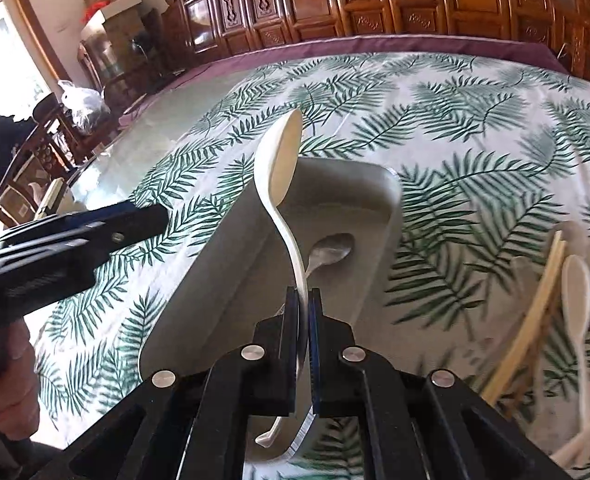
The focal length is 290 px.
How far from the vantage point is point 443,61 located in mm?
384

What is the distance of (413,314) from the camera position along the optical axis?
0.179 meters

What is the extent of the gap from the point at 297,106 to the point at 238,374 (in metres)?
0.408

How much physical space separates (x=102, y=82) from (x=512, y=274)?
2.023m

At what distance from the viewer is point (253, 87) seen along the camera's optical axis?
1.701 ft

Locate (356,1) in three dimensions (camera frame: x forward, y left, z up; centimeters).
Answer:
(84.1, -24.4, 97.0)

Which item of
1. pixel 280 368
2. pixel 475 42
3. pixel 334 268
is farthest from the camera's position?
pixel 475 42

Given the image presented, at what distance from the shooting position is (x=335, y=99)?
0.386 m

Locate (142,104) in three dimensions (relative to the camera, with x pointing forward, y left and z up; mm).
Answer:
(1206, 797, 688)

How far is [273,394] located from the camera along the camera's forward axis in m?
0.069

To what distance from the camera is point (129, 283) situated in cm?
28.5

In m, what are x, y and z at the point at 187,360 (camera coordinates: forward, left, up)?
(0.193, 0.082, -0.092)

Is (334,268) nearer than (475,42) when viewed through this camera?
Yes

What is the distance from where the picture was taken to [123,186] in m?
0.445

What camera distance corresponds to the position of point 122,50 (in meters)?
1.240

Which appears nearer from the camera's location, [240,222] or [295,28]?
[240,222]

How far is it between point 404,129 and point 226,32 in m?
1.431

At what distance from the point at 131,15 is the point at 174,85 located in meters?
0.736

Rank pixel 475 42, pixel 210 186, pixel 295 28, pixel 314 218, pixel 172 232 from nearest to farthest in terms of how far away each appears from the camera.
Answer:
pixel 314 218 → pixel 172 232 → pixel 210 186 → pixel 475 42 → pixel 295 28

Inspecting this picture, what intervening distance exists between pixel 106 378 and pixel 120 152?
562 mm

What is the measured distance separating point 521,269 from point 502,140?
16.6cm

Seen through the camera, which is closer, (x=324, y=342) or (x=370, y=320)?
(x=324, y=342)

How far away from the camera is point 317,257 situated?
0.228m
